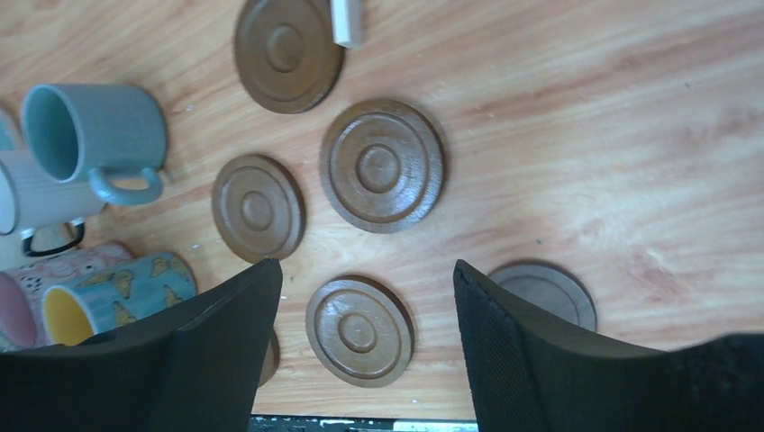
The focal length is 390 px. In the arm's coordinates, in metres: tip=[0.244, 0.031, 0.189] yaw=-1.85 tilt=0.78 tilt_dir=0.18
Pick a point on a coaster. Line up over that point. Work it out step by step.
Coaster: at (380, 166)
Going straight down, the gripper lands at: (460, 201)
Gap right in the picture: about -0.066 m
Gap up in the picture: about 0.026 m
Picture right, in the arm's axes = (cos(yaw), sin(yaw)) = (cos(-1.85), sin(-1.85)) = (-0.276, -0.961)
Picture up, in the arm's axes = (-sin(yaw), cos(yaw)) = (0.961, -0.276)
Move = gap right * picture right + gap up * picture up = -0.066 * (-0.276, -0.961) + 0.026 * (0.961, -0.276) = (0.043, 0.056) m
Target = tip + move = (0.244, 0.031) + (0.043, 0.056) = (0.287, 0.087) m
Length of the move = sqrt(0.043^2 + 0.056^2) = 0.071 m
Already lined up (within 0.02 m)? 0.071 >= 0.02, so no
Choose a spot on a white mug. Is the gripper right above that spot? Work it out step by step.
White mug: at (40, 202)
Going straight down, the gripper lands at: (460, 201)
Gap right in the picture: about -0.428 m
Gap up in the picture: about -0.018 m
Picture right, in the arm's axes = (cos(yaw), sin(yaw)) = (cos(-1.85), sin(-1.85)) = (-0.276, -0.961)
Picture up, in the arm's axes = (-sin(yaw), cos(yaw)) = (0.961, -0.276)
Move = gap right * picture right + gap up * picture up = -0.428 * (-0.276, -0.961) + (-0.018) * (0.961, -0.276) = (0.101, 0.416) m
Target = tip + move = (0.244, 0.031) + (0.101, 0.416) = (0.345, 0.447) m
Length of the move = sqrt(0.101^2 + 0.416^2) = 0.428 m
Lined up (within 0.02 m)? 0.428 >= 0.02, so no
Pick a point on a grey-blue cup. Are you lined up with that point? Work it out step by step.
Grey-blue cup: at (94, 126)
Going straight down, the gripper lands at: (460, 201)
Gap right in the picture: about -0.322 m
Gap up in the picture: about 0.061 m
Picture right, in the arm's axes = (cos(yaw), sin(yaw)) = (cos(-1.85), sin(-1.85)) = (-0.276, -0.961)
Picture up, in the arm's axes = (-sin(yaw), cos(yaw)) = (0.961, -0.276)
Move = gap right * picture right + gap up * picture up = -0.322 * (-0.276, -0.961) + 0.061 * (0.961, -0.276) = (0.147, 0.293) m
Target = tip + move = (0.244, 0.031) + (0.147, 0.293) = (0.391, 0.324) m
Length of the move = sqrt(0.147^2 + 0.293^2) = 0.328 m
Lined up (within 0.02 m)? 0.328 >= 0.02, so no
